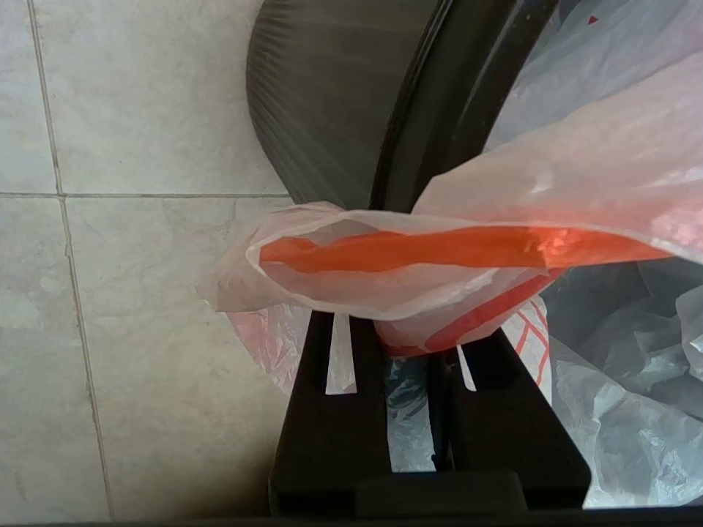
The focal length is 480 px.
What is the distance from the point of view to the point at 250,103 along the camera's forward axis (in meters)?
0.327

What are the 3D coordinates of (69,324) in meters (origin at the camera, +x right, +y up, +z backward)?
(-0.218, -0.047, -0.364)

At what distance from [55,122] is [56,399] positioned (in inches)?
8.95

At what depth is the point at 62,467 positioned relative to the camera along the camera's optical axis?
0.420 meters

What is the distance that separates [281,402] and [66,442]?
193mm

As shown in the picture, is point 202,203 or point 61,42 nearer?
point 61,42

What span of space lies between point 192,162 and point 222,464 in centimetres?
31.6

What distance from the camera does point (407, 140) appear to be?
93 millimetres

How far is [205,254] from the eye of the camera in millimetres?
376

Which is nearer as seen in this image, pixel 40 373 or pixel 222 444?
pixel 40 373

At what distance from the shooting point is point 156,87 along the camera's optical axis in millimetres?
313

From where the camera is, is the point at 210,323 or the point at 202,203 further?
the point at 210,323

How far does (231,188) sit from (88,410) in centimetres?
23.2

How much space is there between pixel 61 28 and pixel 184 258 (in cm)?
16.8

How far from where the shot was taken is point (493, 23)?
2.98 inches

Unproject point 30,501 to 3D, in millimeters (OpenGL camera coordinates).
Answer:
(-292, -216, -424)

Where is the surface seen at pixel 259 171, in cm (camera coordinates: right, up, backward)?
(-7.0, 7.0, -36.2)

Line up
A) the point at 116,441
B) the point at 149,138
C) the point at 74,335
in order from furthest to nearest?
the point at 116,441 → the point at 74,335 → the point at 149,138

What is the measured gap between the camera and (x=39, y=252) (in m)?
0.333

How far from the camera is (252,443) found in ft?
1.597

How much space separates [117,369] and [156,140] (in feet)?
0.648

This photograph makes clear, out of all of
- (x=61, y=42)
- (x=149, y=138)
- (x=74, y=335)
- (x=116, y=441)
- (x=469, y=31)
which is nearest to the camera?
(x=469, y=31)

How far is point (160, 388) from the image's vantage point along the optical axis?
419 mm
